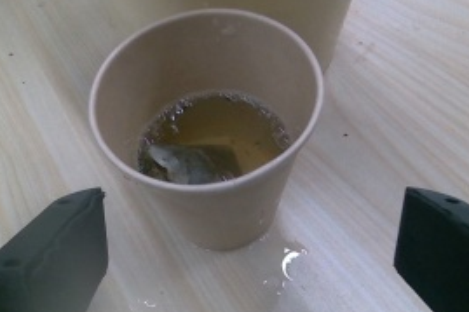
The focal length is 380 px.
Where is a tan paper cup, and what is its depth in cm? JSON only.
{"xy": [208, 49], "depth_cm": 14.7}
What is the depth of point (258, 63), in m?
0.145
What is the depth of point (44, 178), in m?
0.206
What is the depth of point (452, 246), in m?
0.079
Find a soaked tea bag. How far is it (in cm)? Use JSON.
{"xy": [190, 164], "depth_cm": 14.4}
